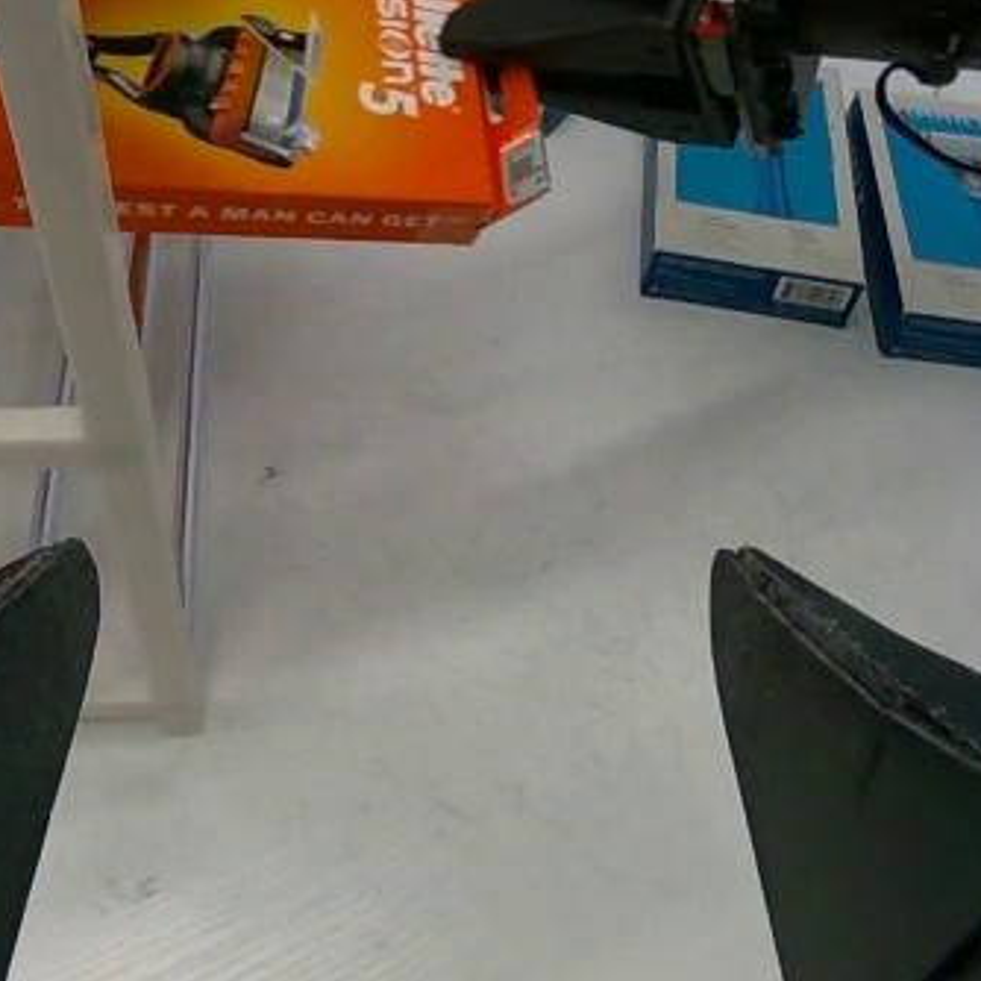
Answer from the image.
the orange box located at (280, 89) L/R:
Left.
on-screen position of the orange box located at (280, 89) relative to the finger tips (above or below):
Above.
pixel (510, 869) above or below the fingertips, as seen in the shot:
Below.
